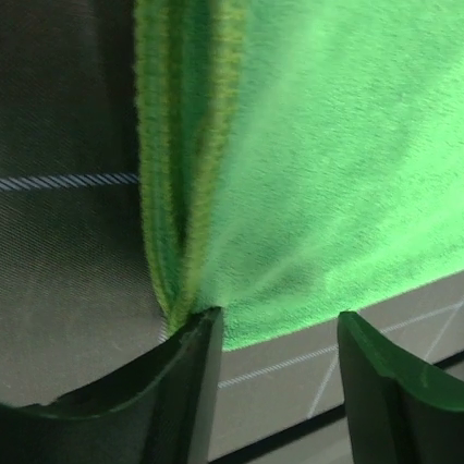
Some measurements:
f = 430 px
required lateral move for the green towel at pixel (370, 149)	Right
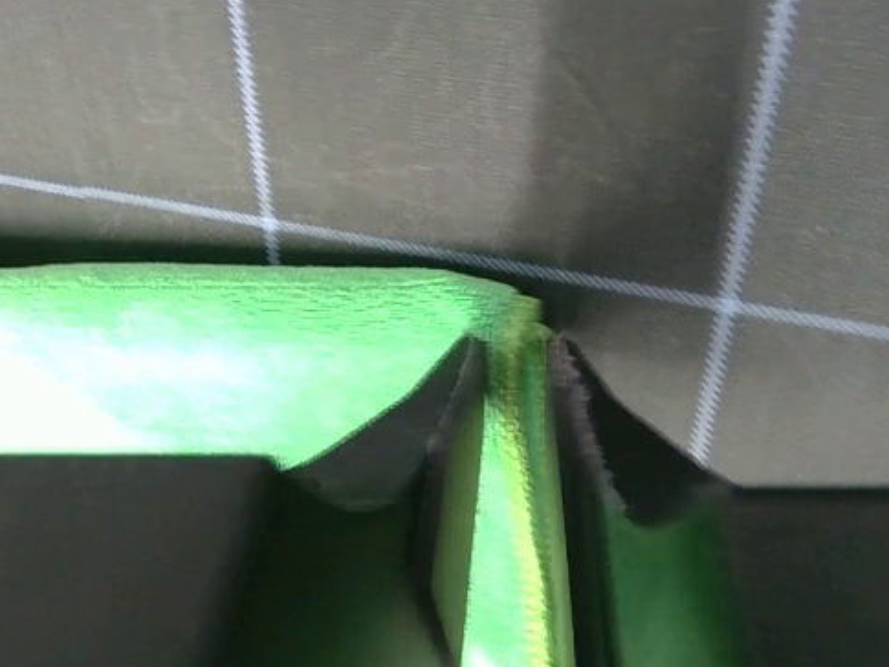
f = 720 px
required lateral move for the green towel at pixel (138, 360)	Left
